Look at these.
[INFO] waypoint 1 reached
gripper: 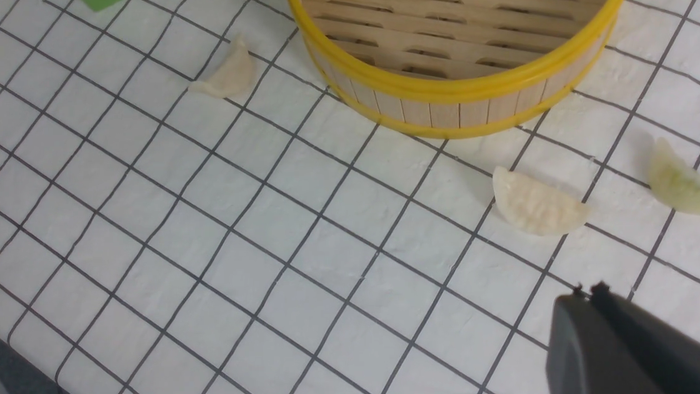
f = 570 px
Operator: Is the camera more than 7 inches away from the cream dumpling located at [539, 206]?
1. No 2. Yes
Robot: 2. Yes
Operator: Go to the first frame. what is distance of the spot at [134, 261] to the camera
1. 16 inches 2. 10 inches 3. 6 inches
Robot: 1. 16 inches
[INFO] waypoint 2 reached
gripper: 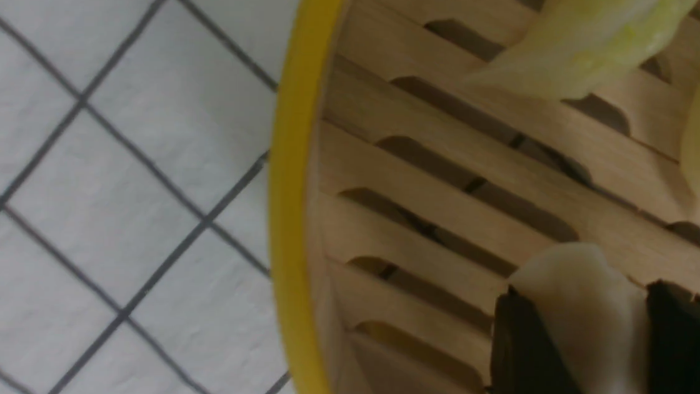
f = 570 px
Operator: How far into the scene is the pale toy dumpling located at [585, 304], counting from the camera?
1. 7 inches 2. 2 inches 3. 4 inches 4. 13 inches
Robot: 3. 4 inches
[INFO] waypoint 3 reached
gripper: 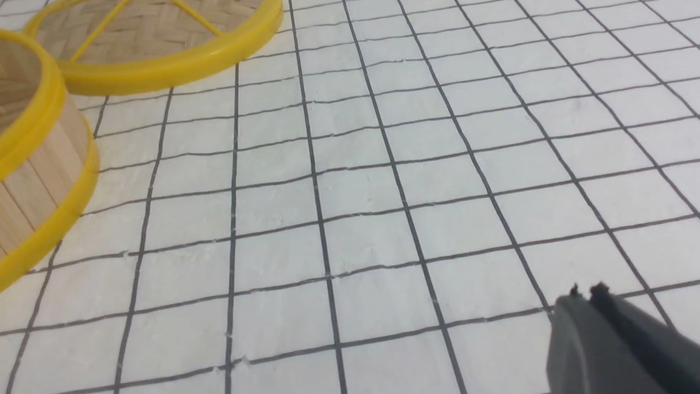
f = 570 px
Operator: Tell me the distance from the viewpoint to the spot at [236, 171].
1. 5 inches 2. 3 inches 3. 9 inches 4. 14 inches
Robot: 4. 14 inches
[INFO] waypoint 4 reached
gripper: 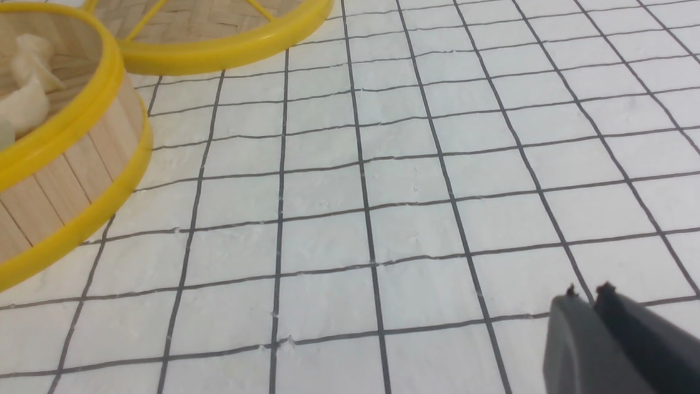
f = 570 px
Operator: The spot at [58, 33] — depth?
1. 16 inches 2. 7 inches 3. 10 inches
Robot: 1. 16 inches
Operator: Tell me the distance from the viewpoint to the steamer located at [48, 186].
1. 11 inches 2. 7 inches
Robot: 1. 11 inches
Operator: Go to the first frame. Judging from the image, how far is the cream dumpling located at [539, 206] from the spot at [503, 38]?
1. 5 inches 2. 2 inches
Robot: 1. 5 inches
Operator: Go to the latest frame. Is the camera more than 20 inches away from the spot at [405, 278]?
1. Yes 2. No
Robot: 2. No
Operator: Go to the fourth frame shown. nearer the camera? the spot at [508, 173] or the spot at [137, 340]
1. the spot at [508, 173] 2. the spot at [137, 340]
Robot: 2. the spot at [137, 340]
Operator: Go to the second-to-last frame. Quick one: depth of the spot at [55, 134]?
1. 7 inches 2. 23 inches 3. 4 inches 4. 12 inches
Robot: 4. 12 inches
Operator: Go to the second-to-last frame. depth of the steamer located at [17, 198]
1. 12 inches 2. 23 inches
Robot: 1. 12 inches
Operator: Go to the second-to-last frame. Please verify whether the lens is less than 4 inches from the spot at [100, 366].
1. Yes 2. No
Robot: 2. No
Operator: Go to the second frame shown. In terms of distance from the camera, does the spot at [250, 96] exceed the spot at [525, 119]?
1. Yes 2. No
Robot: 1. Yes
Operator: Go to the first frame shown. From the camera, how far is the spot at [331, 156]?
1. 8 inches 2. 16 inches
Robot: 2. 16 inches
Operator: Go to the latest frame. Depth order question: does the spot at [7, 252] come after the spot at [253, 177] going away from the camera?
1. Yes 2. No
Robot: 2. No
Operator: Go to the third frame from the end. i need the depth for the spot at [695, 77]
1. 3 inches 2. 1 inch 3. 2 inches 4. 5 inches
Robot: 4. 5 inches
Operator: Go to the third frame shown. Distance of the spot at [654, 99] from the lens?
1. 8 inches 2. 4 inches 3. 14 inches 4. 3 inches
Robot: 3. 14 inches
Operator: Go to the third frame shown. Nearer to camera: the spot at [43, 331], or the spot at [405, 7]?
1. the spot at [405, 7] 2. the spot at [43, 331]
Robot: 2. the spot at [43, 331]
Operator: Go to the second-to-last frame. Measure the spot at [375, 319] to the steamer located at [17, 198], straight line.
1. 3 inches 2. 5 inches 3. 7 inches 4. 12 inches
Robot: 3. 7 inches
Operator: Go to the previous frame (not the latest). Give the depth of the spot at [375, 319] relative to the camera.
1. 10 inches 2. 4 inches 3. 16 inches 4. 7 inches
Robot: 1. 10 inches
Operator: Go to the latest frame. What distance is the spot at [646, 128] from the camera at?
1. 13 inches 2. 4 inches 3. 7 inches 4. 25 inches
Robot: 1. 13 inches
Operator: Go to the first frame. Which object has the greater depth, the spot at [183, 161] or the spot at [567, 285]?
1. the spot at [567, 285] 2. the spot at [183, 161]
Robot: 2. the spot at [183, 161]
